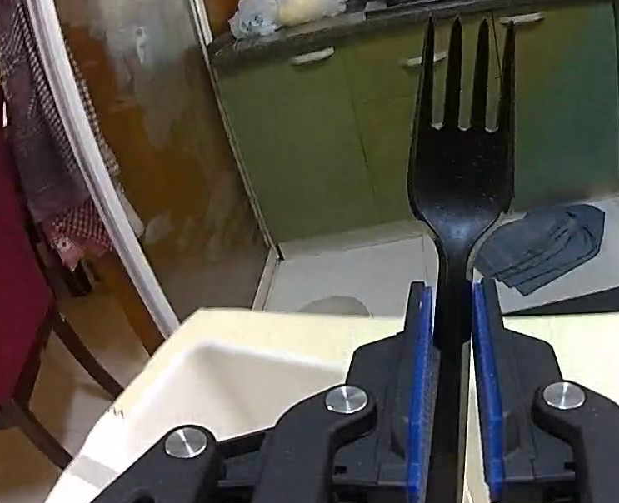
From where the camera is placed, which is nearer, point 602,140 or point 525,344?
point 525,344

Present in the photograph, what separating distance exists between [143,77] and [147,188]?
0.276 meters

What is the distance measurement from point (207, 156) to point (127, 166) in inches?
17.11

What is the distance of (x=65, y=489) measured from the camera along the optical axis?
0.363 metres

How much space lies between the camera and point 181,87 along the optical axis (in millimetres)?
1378

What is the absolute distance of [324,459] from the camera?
7.3 cm

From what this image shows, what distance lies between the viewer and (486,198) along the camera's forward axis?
12.5cm

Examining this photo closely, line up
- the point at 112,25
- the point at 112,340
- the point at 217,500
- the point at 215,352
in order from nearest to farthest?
the point at 217,500
the point at 215,352
the point at 112,25
the point at 112,340

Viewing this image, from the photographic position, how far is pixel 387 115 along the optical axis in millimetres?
1544

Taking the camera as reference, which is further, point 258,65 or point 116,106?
point 258,65

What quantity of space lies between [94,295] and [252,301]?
91.3 centimetres

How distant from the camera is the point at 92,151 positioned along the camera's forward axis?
36.63 inches

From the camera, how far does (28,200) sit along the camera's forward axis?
116.4 cm

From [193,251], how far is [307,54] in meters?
0.670

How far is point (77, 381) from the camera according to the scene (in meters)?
1.647

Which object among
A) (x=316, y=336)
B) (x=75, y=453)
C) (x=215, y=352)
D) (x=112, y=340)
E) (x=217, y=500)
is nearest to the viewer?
(x=217, y=500)

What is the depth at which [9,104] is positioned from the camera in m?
1.031

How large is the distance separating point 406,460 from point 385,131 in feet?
5.170

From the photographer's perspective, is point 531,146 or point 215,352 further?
point 531,146

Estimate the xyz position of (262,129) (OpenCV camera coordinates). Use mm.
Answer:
(-162, -387, 1636)

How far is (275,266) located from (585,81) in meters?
1.262

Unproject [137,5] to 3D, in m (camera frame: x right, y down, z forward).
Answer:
(-0.472, -0.591, 1.155)

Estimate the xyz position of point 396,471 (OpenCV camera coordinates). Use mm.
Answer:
(11, 34, 73)
